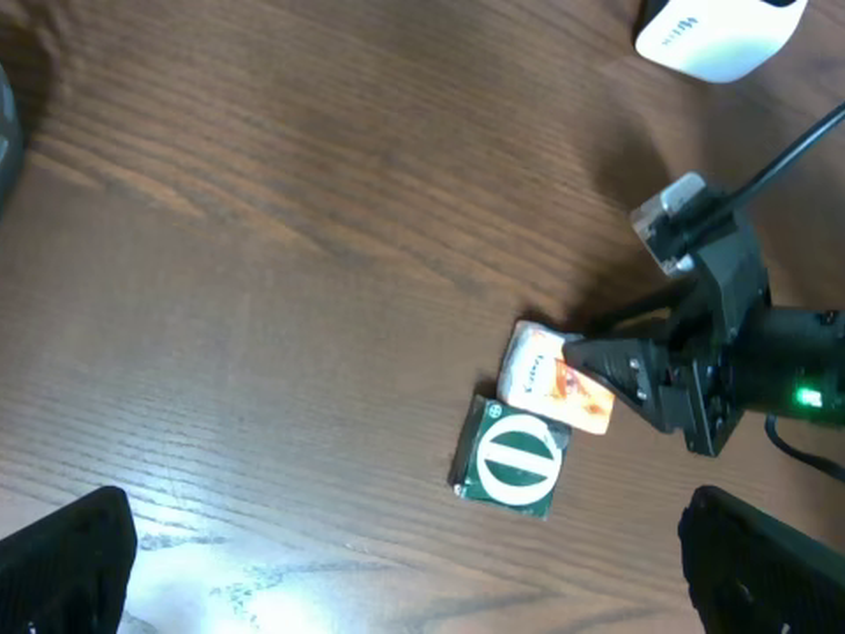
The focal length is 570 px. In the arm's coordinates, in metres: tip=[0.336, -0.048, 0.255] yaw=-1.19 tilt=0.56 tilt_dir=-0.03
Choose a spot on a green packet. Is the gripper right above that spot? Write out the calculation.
Green packet: at (513, 446)
Spot straight below the gripper: (295, 395)
Offset right in the image ≈ 0.131 m
Offset up in the image ≈ -0.030 m
Image right, in the arm's axes = (cos(yaw), sin(yaw)) = (cos(-1.19), sin(-1.19)) = (0.372, -0.928)
Image up, in the arm's axes = (-sin(yaw), cos(yaw)) = (0.928, 0.372)
Move = offset right * image right + offset up * image up = 0.131 * (0.372, -0.928) + (-0.030) * (0.928, 0.372) = (0.021, -0.133) m
Goal = tip + move = (0.336, -0.048) + (0.021, -0.133) = (0.357, -0.181) m
Distance to move = sqrt(0.021^2 + (-0.133)^2) = 0.135 m
Lined up (within 0.02 m)? 0.135 >= 0.02, so no
